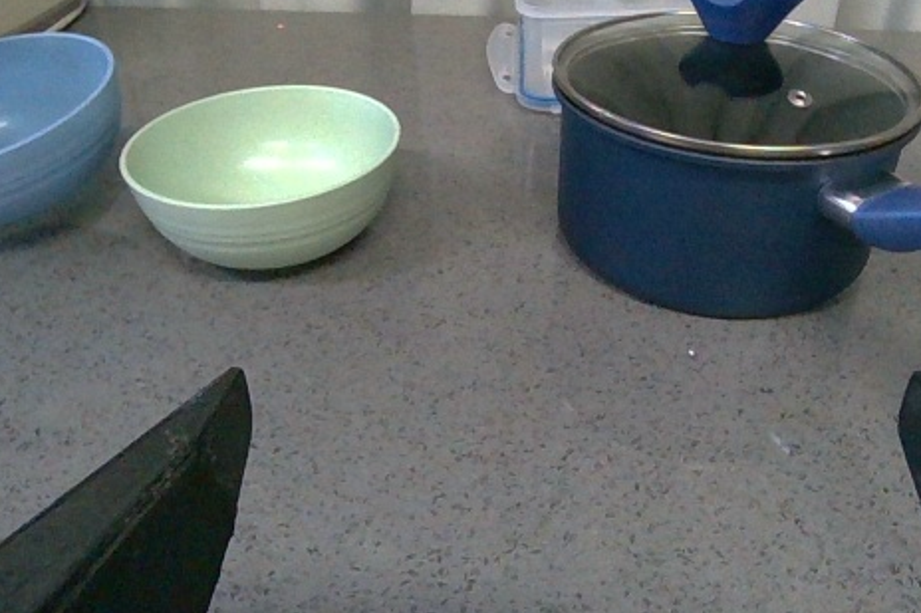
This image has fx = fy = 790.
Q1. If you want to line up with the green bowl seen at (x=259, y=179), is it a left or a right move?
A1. Left

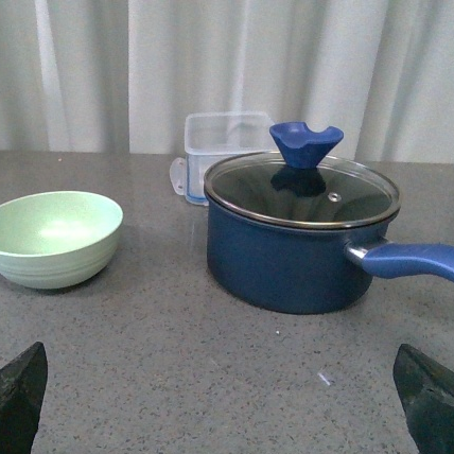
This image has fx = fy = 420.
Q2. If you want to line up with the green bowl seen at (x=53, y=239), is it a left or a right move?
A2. Left

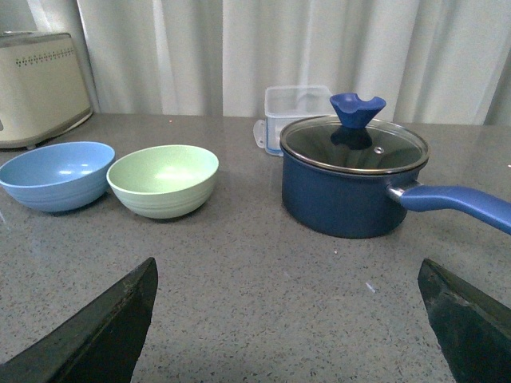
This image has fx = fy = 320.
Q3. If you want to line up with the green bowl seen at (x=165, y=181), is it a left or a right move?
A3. Left

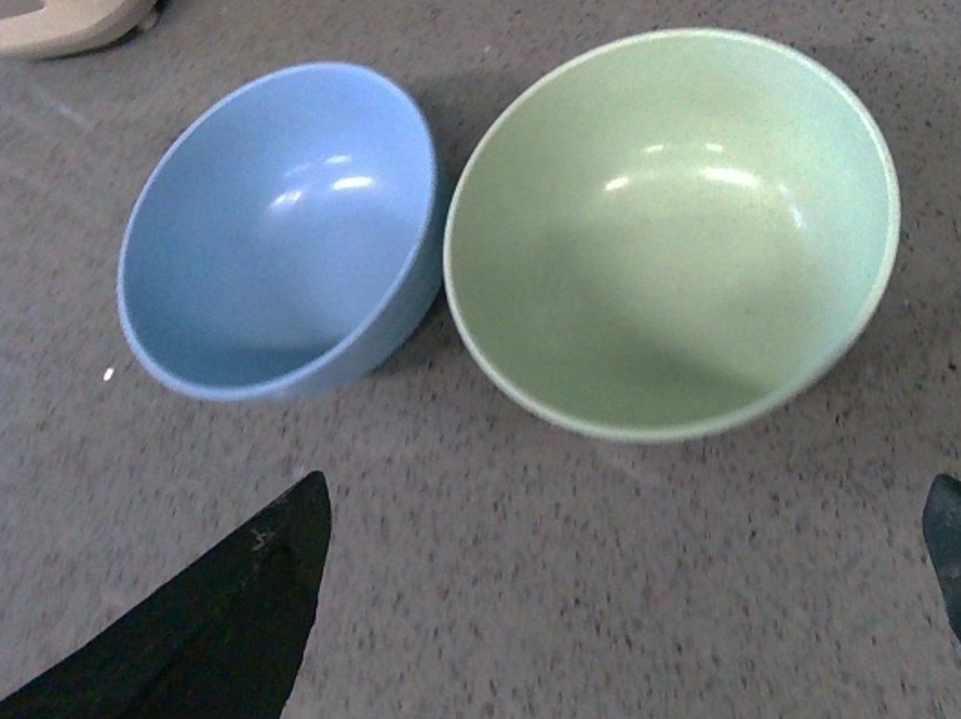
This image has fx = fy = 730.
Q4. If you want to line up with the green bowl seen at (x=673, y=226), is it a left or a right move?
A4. Right

